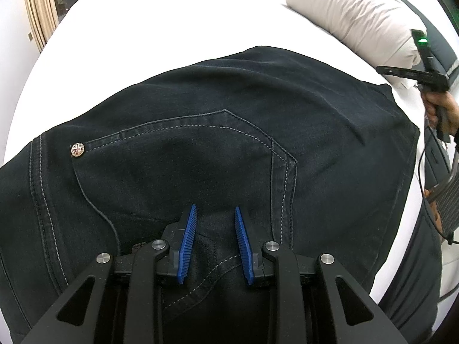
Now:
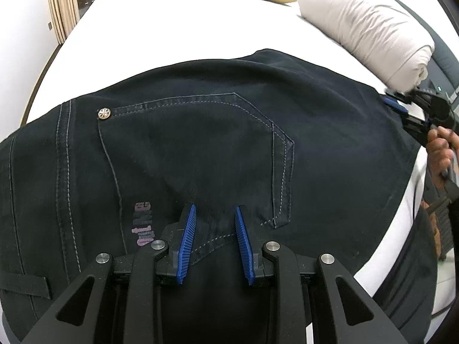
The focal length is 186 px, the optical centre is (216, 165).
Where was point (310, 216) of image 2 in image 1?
[319, 249]
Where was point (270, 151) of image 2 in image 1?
[274, 184]
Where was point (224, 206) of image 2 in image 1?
[226, 260]
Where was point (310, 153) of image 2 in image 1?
[317, 177]
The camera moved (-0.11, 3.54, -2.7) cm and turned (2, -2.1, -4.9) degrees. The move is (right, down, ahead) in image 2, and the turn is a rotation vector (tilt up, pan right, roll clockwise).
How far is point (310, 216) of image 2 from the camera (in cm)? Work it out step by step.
Match in image 1: (319, 249)
Lens distortion: too large to triangulate
Estimated depth ≈ 14.6 cm
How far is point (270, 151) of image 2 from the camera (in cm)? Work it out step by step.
Match in image 1: (274, 184)
Lens distortion: small
Without the rotation = (274, 184) rotated by (-2, 2.1, 4.9) degrees = (280, 196)
Shift in y = 196 − 151 = 45 px
Pixels from centre = 196 − 165 = 31 px
Depth = (focal length × move down − pixels from centre × move ahead) / shift = (186 × 3.54 − 31 × (-2.7)) / 45 = (658.44 − (-83.7)) / 45 = 742.14 / 45 = 16.5 cm
